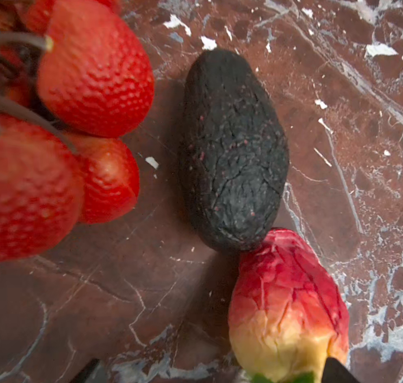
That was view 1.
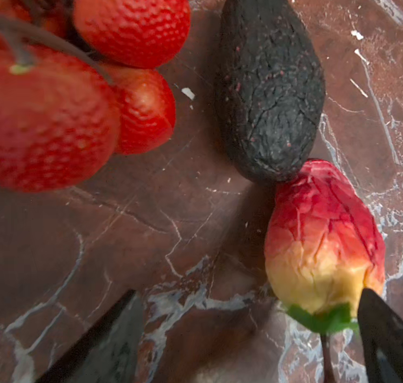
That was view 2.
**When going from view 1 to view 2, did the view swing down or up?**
down

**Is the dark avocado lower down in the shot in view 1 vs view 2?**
yes

